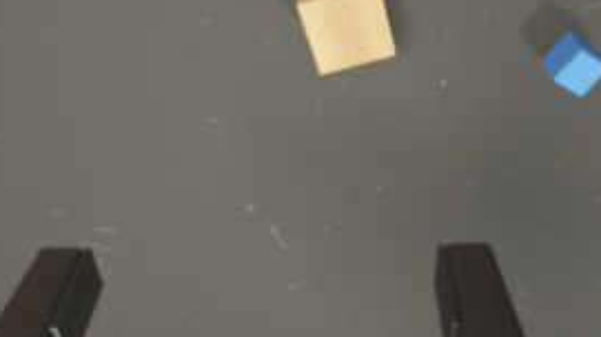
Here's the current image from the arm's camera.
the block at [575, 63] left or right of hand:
right
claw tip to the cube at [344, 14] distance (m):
0.132
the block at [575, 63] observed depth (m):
0.265
